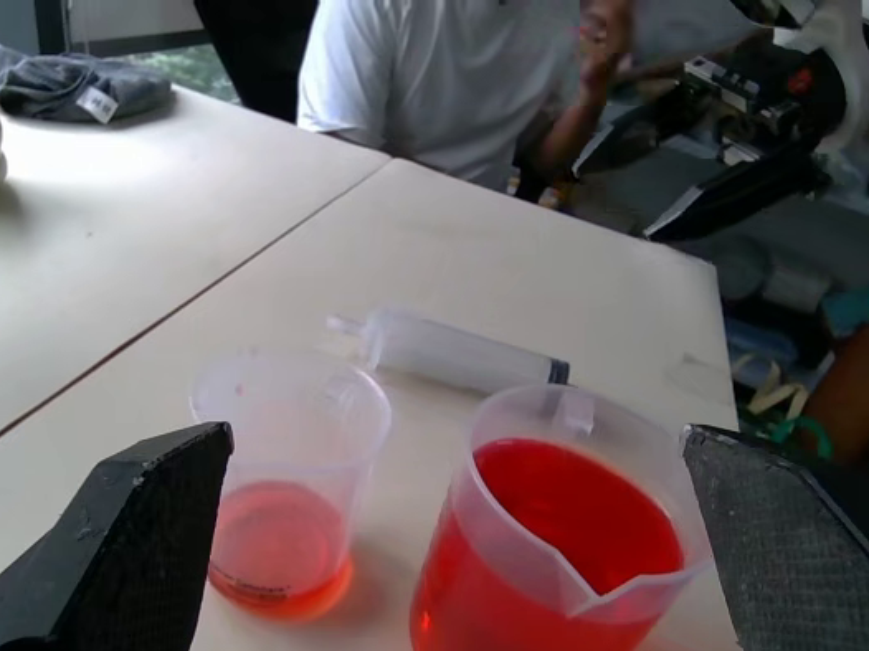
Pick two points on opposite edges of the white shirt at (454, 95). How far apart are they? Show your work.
Actual size ≈ 42.8 cm
Edge pixels: (299, 95), (572, 95)
Apparent size = 572 - 299 = 273 px
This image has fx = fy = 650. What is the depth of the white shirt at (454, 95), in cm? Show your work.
Distance from the camera = focal length × actual size / apparent size = 650 × 42.8 / 273 = 101.9 cm
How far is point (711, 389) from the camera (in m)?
0.486
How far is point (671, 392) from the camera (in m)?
0.469
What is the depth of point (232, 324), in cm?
42.6
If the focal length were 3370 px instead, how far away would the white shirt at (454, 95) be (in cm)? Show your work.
Distance from the camera = focal length × actual size / apparent size = 3370 × 42.8 / 273 = 528.3 cm
